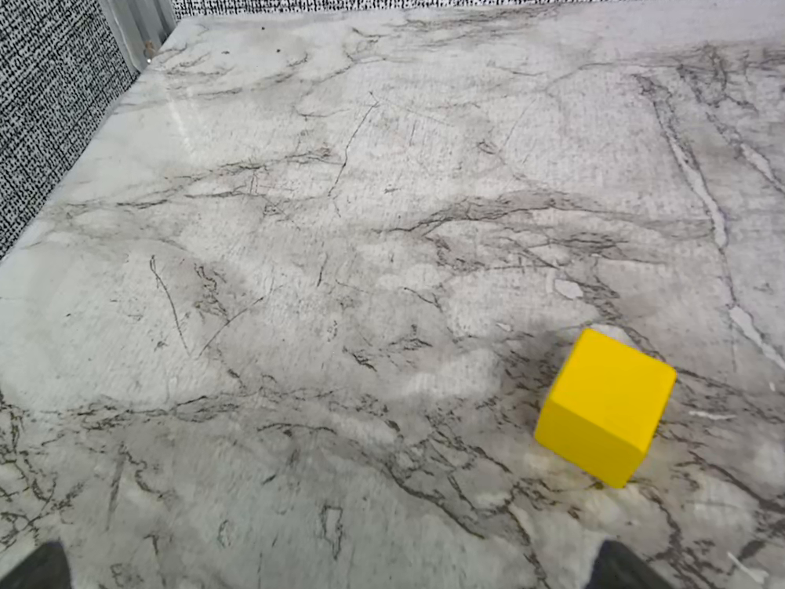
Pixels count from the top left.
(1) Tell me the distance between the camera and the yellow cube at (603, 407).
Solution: Approximately 15.7 cm.
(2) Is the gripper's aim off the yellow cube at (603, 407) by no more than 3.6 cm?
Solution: no
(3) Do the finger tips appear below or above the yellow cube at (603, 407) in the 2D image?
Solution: Below.
